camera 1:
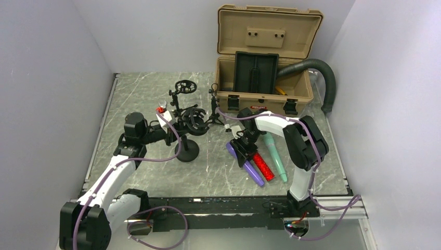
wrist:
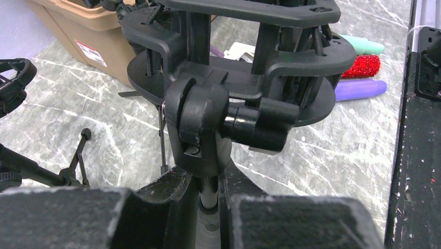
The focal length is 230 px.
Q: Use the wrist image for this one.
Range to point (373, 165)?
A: approx. 33.5 cm
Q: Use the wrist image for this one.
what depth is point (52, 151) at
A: approx. 36.2 cm
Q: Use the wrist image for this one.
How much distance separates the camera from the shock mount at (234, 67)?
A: approx. 10.0 cm
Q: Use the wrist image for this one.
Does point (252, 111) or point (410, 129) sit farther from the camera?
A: point (410, 129)
